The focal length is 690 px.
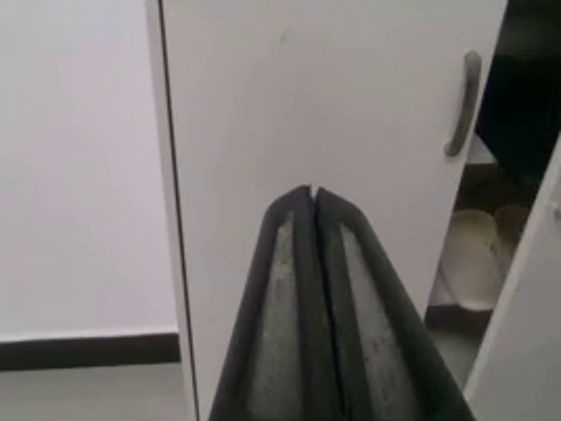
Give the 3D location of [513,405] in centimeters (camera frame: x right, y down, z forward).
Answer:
(24.2, 20.3, 70.6)

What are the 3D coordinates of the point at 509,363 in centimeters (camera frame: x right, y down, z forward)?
(21.2, 14.2, 63.1)

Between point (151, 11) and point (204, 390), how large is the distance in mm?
409

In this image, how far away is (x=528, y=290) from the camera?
1.804ft

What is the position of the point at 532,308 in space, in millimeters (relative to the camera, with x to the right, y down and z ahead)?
(213, 84, 579)

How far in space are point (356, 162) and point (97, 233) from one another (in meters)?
0.48

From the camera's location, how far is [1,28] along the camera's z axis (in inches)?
27.77

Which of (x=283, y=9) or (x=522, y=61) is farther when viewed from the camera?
(x=522, y=61)

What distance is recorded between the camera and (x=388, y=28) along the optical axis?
1.510ft

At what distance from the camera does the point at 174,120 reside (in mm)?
474

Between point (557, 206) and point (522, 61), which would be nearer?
point (557, 206)

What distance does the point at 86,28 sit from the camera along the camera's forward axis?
71.5 centimetres

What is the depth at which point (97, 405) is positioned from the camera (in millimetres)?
1016

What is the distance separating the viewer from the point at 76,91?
75.9 centimetres

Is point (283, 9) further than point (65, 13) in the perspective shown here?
No

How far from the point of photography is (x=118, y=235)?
2.970 ft

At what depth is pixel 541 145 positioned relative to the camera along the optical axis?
629 millimetres

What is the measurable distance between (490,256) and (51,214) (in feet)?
1.81

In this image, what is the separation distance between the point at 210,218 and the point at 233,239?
32 mm

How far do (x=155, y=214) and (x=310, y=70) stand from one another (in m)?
0.47

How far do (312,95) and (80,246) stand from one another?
1.752ft
